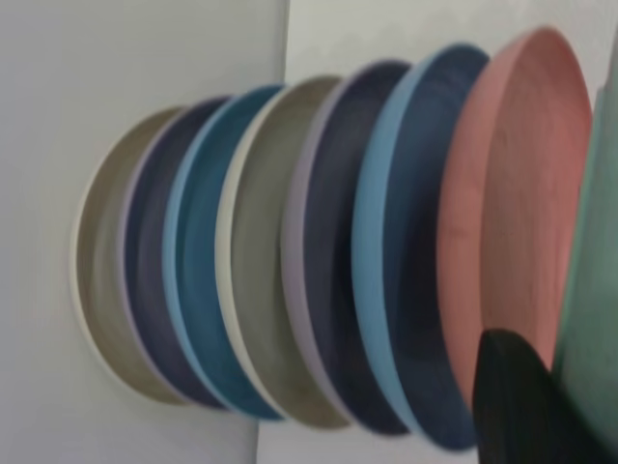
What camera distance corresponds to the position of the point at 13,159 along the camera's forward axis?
0.376 m

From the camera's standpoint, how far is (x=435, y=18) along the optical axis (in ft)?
1.519

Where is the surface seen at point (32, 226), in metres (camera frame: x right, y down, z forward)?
(-0.182, -0.008, 0.383)

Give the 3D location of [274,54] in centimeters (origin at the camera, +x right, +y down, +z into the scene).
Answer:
(-3.8, -17.2, 55.4)

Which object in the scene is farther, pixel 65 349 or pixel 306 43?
pixel 306 43

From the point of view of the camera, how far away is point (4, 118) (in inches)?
14.66

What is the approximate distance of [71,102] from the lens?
407 mm

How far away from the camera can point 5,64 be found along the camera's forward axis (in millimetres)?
375

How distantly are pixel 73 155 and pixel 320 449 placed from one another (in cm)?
28.4

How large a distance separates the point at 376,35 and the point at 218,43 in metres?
0.135

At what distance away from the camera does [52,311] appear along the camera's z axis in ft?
1.289

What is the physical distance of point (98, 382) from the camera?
0.418 metres

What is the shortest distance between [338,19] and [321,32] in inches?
0.74

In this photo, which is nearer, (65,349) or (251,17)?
(65,349)

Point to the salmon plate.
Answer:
(511, 222)

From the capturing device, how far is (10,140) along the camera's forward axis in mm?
375

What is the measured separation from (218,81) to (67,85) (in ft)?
0.450

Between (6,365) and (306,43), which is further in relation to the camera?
(306,43)
